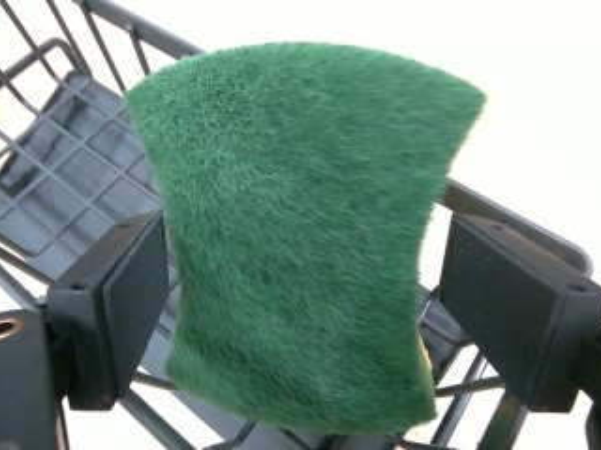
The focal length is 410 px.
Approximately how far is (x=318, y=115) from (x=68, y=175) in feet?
0.500

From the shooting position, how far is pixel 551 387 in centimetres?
6.9

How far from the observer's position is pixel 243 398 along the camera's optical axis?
0.330 feet

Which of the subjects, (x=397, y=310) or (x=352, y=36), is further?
(x=352, y=36)

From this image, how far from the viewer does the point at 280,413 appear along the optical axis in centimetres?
9.9

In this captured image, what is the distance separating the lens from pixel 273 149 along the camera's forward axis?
0.094 m

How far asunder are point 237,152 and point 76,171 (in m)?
0.135

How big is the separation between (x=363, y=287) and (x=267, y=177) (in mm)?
33

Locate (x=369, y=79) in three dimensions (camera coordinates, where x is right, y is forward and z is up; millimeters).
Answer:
(15, 91, 32)

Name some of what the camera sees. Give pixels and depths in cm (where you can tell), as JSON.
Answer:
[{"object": "green scouring sponge", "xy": [297, 233], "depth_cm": 9.3}, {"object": "dark wire basket", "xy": [44, 169]}]

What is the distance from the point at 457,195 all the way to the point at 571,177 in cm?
18.1

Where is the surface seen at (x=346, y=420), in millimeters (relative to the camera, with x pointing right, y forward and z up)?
(11, 97, -46)

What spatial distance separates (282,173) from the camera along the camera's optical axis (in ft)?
0.306

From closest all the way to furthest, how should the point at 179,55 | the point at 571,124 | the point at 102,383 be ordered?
1. the point at 102,383
2. the point at 179,55
3. the point at 571,124

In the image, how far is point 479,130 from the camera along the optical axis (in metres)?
0.250

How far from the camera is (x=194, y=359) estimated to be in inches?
3.77

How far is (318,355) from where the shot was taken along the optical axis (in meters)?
0.095
